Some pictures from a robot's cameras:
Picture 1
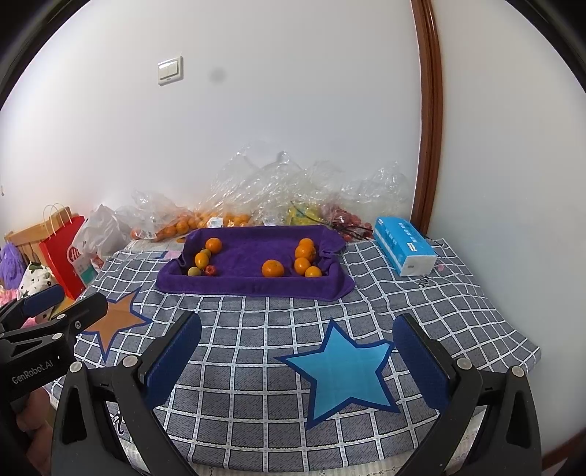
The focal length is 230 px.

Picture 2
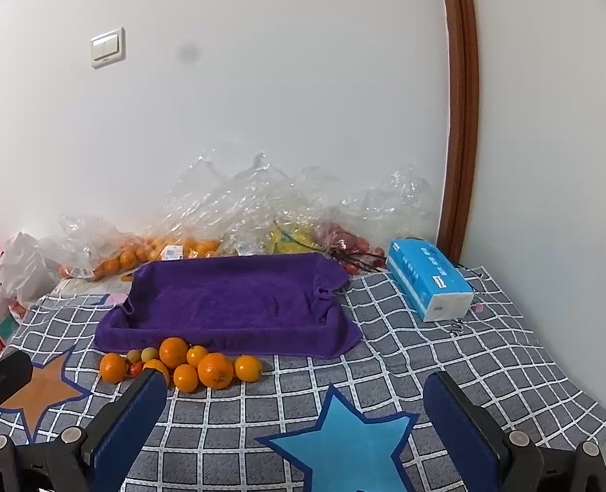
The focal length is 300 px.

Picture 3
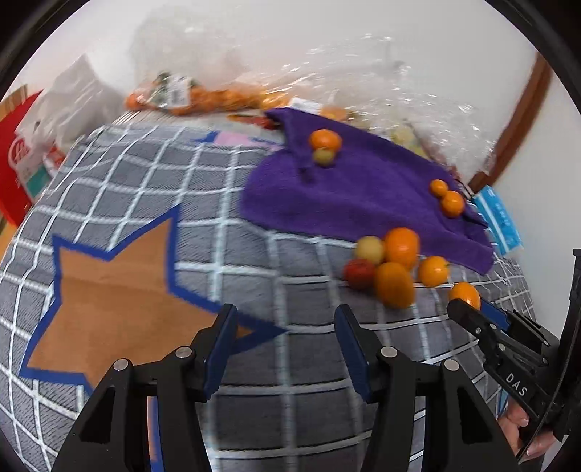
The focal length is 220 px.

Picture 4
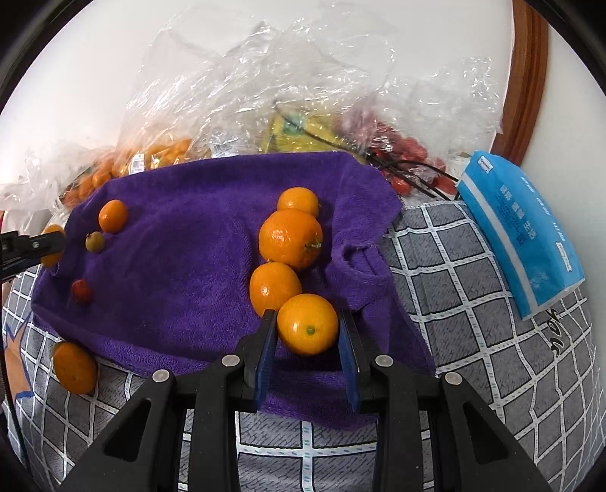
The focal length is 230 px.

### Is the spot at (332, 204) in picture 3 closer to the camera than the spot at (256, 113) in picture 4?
yes

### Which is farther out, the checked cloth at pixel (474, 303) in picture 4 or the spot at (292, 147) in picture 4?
spot at (292, 147) in picture 4

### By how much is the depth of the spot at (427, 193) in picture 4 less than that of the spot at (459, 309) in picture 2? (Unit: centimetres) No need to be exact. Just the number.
20

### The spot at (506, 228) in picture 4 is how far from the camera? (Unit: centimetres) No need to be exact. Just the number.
14

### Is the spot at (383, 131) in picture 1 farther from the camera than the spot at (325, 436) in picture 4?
yes

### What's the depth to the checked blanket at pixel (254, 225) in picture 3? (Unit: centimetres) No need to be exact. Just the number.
17

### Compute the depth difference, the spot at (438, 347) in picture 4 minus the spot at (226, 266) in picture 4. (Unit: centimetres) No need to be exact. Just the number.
-4

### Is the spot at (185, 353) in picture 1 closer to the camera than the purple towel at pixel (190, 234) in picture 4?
yes

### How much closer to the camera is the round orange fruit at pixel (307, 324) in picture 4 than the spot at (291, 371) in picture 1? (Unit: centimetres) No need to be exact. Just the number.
16

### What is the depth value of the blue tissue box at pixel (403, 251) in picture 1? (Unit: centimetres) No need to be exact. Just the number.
41

